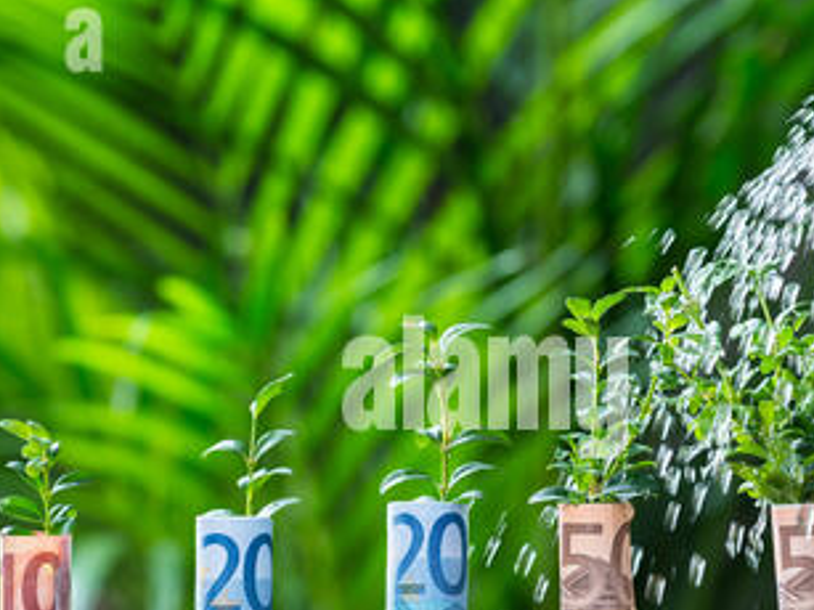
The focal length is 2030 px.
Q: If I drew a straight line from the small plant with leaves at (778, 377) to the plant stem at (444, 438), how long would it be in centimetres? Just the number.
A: 11.4
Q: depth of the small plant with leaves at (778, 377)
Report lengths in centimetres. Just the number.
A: 63.7
